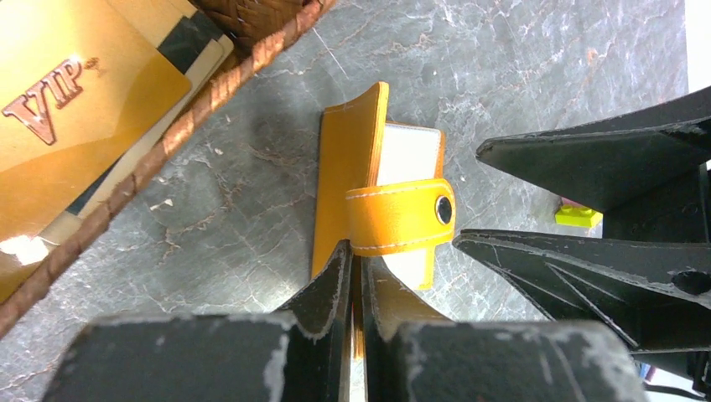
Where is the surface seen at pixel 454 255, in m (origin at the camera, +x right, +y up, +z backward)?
(0.067, -0.039, -0.260)

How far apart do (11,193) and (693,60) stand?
0.701 meters

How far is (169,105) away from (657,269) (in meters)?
0.183

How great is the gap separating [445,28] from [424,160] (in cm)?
10.1

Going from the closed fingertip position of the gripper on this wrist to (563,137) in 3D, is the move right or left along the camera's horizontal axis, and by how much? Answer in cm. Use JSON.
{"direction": "right", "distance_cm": 9.4}

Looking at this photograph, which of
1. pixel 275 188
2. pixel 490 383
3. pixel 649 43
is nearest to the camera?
pixel 490 383

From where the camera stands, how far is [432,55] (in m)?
0.234

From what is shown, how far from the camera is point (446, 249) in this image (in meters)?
0.255

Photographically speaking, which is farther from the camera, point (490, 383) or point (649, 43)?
point (649, 43)

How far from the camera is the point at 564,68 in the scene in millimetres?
320

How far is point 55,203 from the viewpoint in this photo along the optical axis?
0.408 feet

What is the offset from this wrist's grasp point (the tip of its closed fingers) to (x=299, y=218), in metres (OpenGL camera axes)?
(-0.031, 0.010, -0.043)

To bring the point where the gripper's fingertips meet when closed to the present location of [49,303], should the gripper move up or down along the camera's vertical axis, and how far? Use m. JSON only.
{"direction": "down", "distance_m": 0.021}

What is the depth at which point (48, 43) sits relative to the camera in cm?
12.0

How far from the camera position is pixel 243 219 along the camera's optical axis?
176mm

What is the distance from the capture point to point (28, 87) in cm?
11.8

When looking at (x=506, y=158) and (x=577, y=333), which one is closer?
(x=577, y=333)

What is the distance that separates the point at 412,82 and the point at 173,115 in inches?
5.59

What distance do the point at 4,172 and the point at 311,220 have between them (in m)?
0.121

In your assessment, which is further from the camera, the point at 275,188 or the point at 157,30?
the point at 275,188

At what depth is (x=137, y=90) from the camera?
13.4cm

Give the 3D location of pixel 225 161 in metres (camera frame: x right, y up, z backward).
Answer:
(-0.064, 0.019, -0.170)

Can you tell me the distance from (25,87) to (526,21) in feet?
1.022

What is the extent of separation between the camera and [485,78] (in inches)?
10.38

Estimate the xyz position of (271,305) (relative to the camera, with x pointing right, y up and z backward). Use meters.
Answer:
(-0.020, -0.023, -0.082)

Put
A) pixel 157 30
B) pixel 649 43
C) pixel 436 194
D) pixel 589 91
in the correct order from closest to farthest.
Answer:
pixel 436 194 → pixel 157 30 → pixel 589 91 → pixel 649 43

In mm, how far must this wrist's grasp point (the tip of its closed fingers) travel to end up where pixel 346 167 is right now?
36
